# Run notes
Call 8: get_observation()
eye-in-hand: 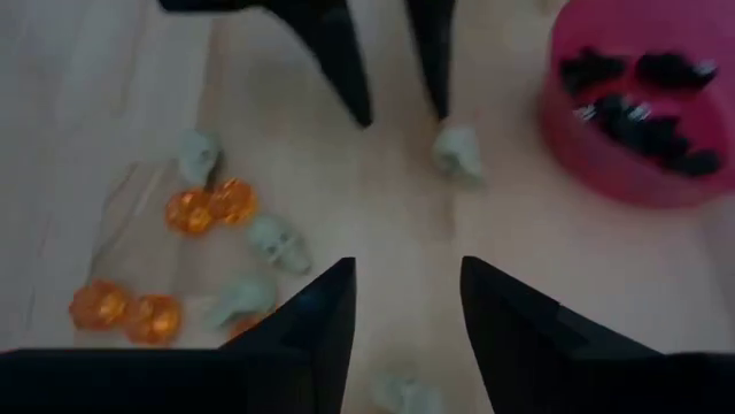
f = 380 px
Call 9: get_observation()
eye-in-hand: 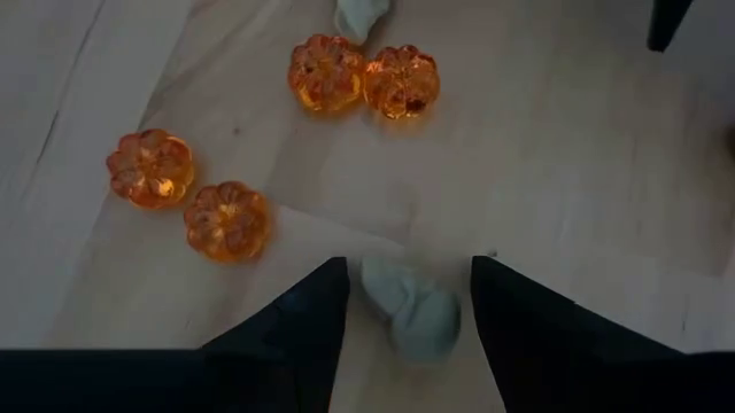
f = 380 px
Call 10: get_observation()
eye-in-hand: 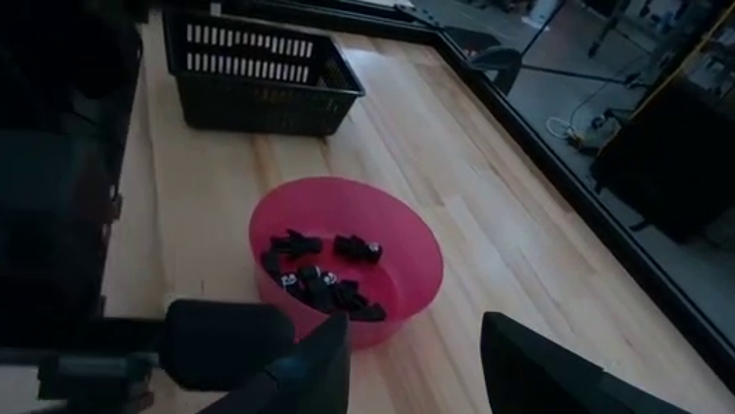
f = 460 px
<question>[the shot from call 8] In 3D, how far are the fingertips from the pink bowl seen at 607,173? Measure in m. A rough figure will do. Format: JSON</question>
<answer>{"result_m": 0.11}</answer>
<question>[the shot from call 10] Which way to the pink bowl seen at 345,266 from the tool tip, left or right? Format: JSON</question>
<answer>{"result": "left"}</answer>
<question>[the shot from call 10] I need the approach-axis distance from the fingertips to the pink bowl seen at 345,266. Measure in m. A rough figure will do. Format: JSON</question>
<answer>{"result_m": 0.20}</answer>
